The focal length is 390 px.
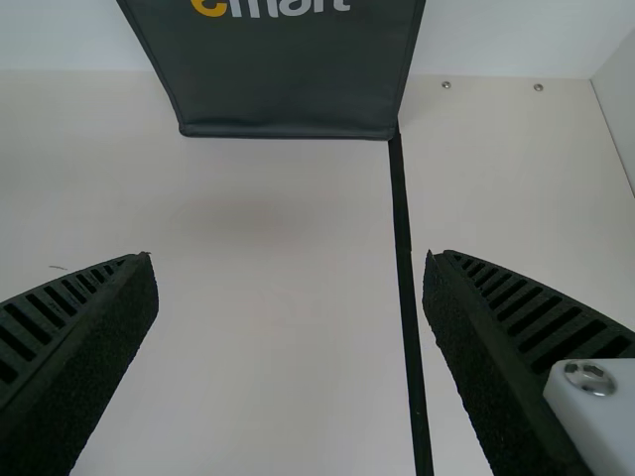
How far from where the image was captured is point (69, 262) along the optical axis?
0.456 metres

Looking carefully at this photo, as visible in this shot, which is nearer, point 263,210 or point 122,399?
point 122,399

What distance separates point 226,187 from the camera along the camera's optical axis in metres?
0.502

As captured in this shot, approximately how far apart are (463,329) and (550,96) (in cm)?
62.5

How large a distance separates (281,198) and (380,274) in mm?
156

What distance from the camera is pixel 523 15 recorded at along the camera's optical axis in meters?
0.503

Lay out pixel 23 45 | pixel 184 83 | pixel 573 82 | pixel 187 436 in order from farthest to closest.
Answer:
pixel 573 82 → pixel 23 45 → pixel 184 83 → pixel 187 436

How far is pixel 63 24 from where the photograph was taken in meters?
0.520

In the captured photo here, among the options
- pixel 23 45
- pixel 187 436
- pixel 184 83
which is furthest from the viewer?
pixel 23 45

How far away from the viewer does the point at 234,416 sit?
15.27 inches

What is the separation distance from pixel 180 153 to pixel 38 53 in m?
0.272

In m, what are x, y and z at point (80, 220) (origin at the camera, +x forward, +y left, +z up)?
(0.479, 0.294, 0.021)

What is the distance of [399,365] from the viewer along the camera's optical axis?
0.411 m

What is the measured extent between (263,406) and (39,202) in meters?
0.380

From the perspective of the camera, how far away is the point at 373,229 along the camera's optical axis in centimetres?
47.9

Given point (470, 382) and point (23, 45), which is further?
point (23, 45)

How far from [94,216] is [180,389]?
242 millimetres

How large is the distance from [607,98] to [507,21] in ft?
0.633

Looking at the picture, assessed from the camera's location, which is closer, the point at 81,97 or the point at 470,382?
the point at 470,382

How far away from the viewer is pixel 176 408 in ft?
1.282

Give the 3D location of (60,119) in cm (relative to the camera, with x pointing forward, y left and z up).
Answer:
(54.6, 36.6, 16.7)

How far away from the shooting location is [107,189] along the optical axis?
1.634 ft

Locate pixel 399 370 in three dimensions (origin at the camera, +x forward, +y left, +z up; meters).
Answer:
(0.409, -0.085, -0.140)
